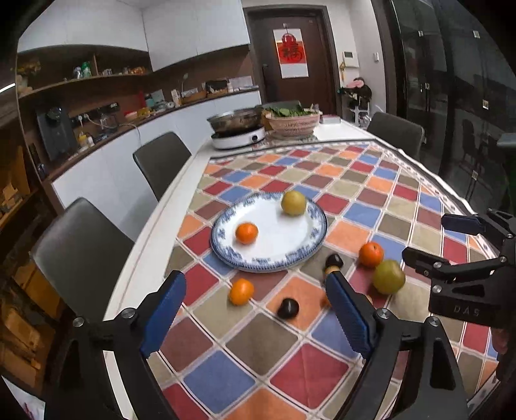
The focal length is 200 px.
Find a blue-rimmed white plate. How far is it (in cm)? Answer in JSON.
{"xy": [274, 255], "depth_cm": 31.6}
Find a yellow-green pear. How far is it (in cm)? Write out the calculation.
Position in the image: (292, 202)
Edges: (281, 203), (307, 203)
Size in pixels = 307 - 281 = 26 px
Physical size: about 5.0 cm
Depth = focal length * physical size / size in pixels = 200 * 5.0 / 26 = 38.5 cm
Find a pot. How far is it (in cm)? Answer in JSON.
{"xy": [239, 129], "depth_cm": 77.6}
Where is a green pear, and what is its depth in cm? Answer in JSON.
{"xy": [389, 276], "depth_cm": 20.3}
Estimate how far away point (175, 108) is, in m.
1.651
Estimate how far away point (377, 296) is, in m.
0.224
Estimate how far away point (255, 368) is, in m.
0.186
